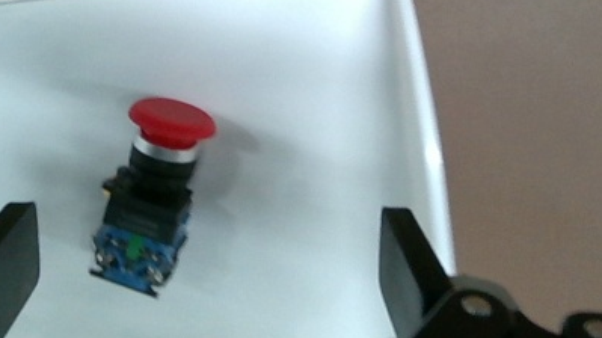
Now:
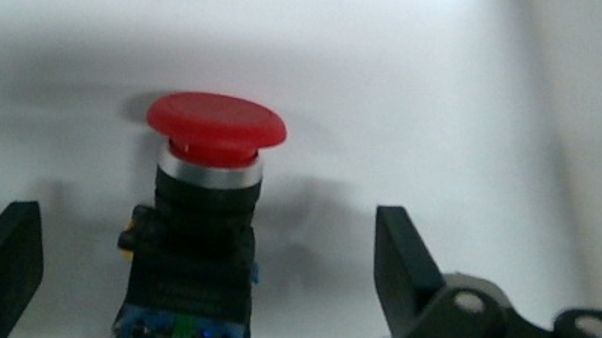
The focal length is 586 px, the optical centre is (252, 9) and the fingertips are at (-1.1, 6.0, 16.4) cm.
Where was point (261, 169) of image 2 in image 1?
[197, 151]
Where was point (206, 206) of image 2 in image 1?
[159, 171]
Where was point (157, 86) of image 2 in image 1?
[142, 91]
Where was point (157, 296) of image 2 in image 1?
[121, 221]
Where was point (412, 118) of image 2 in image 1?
[304, 133]
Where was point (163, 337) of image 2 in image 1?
[122, 247]
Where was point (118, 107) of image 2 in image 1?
[116, 101]
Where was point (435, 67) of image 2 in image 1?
[323, 102]
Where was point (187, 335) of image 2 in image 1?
[137, 248]
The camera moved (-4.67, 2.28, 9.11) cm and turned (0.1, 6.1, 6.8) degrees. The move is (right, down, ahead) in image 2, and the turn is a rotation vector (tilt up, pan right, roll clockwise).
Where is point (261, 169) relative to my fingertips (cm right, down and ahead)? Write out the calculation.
Same point in image 1: (197, 151)
Lens distortion: small
Corrected for the turn = (197, 151) rotated by (-0.1, -6.1, -6.8) degrees = (151, 163)
Parallax in x = 151 - 261 = -110 px
Pixels from centre = 151 - 252 = -101 px
Depth = (focal length * move right - pixels from centre * move ahead) / parallax = (586 * (-4.67) - (-101) * 9.11) / (-110) = (-2736.62 - (-920.11)) / (-110) = -1816.51 / (-110) = 16.5 cm
Right of the camera = (x - centre x) * depth / focal length = (261 - 252) * 16.5 / 586 = 0.3 cm
Down from the camera = (y - centre y) * depth / focal length = (169 - 9) * 16.5 / 586 = 4.5 cm
From the fingertips = (right, down, depth) - fingertips = (0.3, 4.5, 16.5) - (-1.1, 6.0, 16.4) = (1.4, -1.5, 0.1) cm
Between the fingers? maybe
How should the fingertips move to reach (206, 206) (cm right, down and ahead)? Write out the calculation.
Same point in image 1: (159, 171)
Lens distortion: small
Corrected for the turn = (159, 171) rotated by (-0.1, -6.1, -6.8) degrees = (114, 189)
Parallax in x = 114 - 206 = -92 px
Pixels from centre = 114 - 252 = -138 px
Depth = (focal length * move right - pixels from centre * move ahead) / parallax = (586 * (-4.67) - (-138) * 9.11) / (-92) = (-2736.62 - (-1257.18)) / (-92) = -1479.44 / (-92) = 16.1 cm
Right of the camera = (x - centre x) * depth / focal length = (206 - 252) * 16.1 / 586 = -1.3 cm
Down from the camera = (y - centre y) * depth / focal length = (206 - 9) * 16.1 / 586 = 5.4 cm
From the fingertips = (right, down, depth) - fingertips = (-1.3, 5.4, 16.1) - (-1.1, 6.0, 16.4) = (-0.2, -0.6, -0.3) cm
Between the fingers? yes
